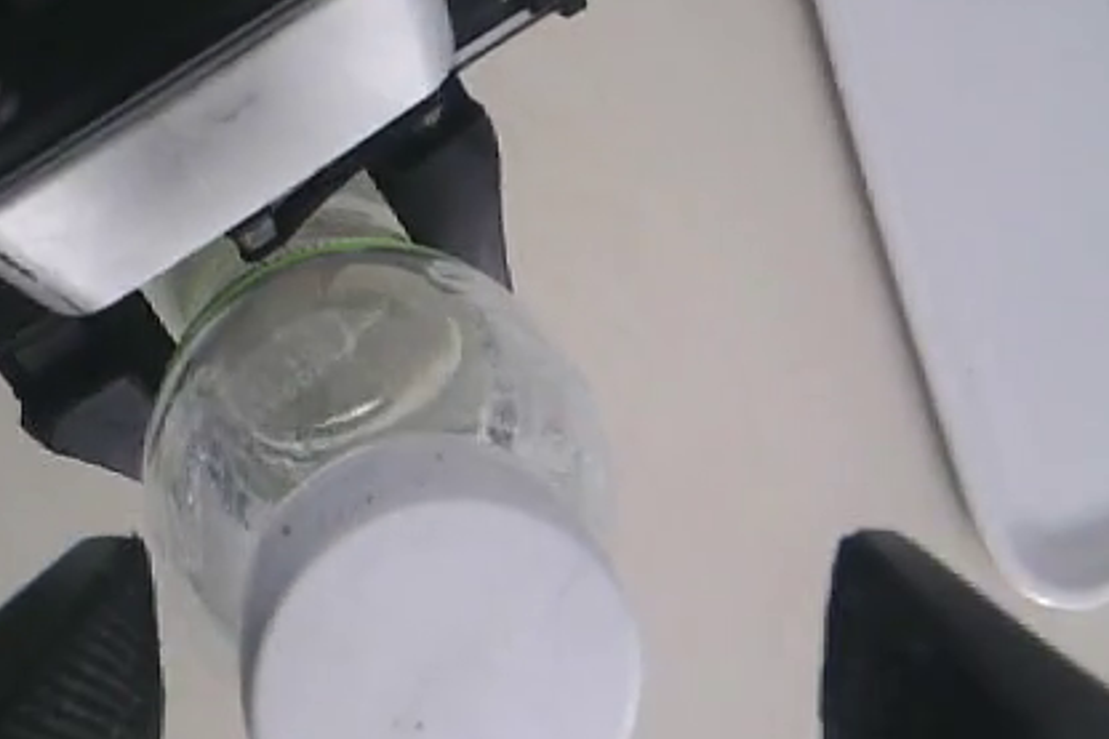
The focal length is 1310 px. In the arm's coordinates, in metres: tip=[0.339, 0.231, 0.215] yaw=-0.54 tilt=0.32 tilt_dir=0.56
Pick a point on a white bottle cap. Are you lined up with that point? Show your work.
White bottle cap: at (441, 692)
Where the gripper would land: (489, 615)
Offset right in the picture ≈ -0.005 m
Offset up in the picture ≈ -0.008 m
Picture right, in the arm's axes = (cos(yaw), sin(yaw)) = (cos(-0.54), sin(-0.54)) = (0.858, -0.514)
Picture up, in the arm's axes = (-sin(yaw), cos(yaw)) = (0.514, 0.858)
Move = offset right × picture right + offset up × picture up = -0.005 × (0.858, -0.514) + (-0.008) × (0.514, 0.858) = (-0.008, -0.004) m
New position = tip + move = (0.339, 0.231) + (-0.008, -0.004) = (0.331, 0.227) m
Length of the move = √((-0.008)² + (-0.004)²) = 0.009 m
Lined up (within 0.02 m)? 0.009 < 0.02, so yes
